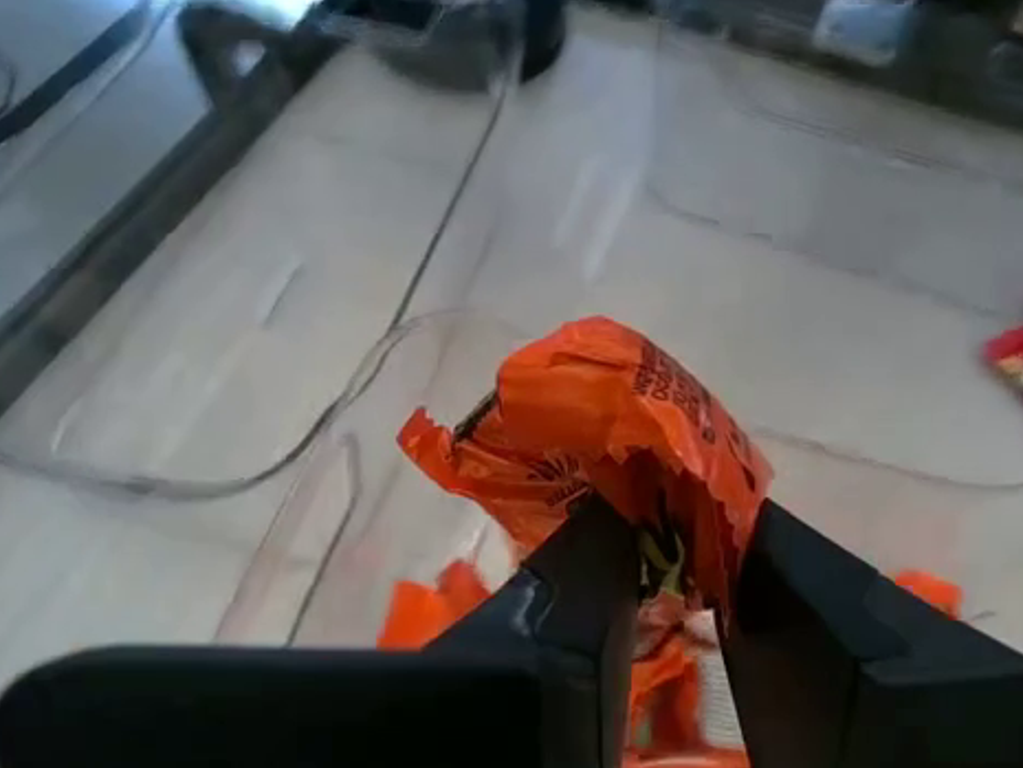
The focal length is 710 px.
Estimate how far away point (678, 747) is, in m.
0.226
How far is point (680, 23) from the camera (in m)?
0.483
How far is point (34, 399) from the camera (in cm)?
31.6
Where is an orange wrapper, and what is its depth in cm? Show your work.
Pixel: (601, 419)
Opposite edges: (497, 377), (739, 560)
Size in pixels = sqrt((739 - 497)**2 + (560 - 377)**2) = 303 px
Physical size ~ 3.9 cm
Depth = focal length * physical size / size in pixels = 710 * 3.9 / 303 = 9.1 cm
